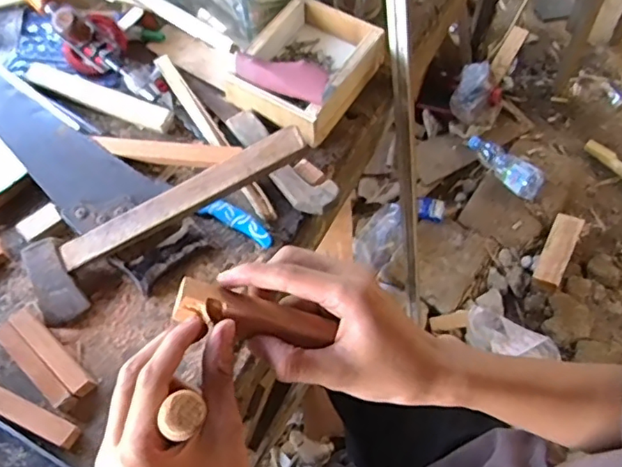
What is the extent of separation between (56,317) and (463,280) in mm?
1031

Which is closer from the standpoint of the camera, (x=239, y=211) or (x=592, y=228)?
(x=239, y=211)

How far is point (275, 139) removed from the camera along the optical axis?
554 mm

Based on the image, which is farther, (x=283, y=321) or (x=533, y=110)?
(x=533, y=110)

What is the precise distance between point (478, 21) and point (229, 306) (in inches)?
59.05

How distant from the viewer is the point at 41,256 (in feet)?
1.89

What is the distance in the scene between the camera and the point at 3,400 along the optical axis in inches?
20.50

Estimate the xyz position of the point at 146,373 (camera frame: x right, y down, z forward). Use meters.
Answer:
(-0.088, 0.076, 0.308)

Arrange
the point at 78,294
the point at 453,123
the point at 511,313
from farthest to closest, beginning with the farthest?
1. the point at 453,123
2. the point at 511,313
3. the point at 78,294

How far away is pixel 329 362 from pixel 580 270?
1.25m

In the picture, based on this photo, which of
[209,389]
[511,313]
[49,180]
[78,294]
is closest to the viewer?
[209,389]

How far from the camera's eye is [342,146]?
0.68 metres

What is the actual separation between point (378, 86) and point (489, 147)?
0.91m

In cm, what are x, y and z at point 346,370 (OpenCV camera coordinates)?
(2.2, 8.4, 34.2)

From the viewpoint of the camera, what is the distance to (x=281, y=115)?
0.65 m

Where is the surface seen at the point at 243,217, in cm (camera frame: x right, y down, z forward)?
(-7.3, -1.8, 61.6)

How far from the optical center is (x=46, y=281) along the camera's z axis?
0.57 m

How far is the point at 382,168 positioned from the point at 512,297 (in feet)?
1.60

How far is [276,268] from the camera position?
13.40 inches

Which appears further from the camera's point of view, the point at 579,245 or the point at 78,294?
the point at 579,245

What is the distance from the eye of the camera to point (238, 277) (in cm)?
34.4

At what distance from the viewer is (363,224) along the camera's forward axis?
4.845 ft

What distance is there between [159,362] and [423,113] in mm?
1450
